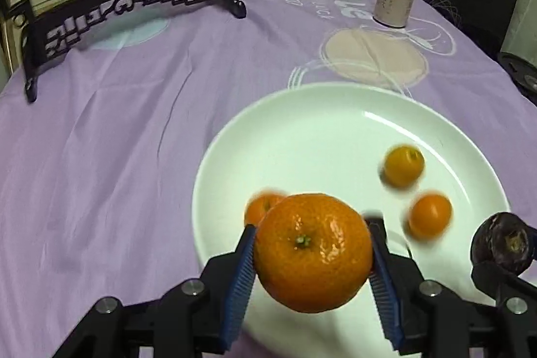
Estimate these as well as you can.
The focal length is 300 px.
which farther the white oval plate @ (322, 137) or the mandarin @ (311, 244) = the white oval plate
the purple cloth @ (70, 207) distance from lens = 20 centimetres
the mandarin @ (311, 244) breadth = 4 centimetres
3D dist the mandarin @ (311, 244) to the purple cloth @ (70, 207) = 24 centimetres
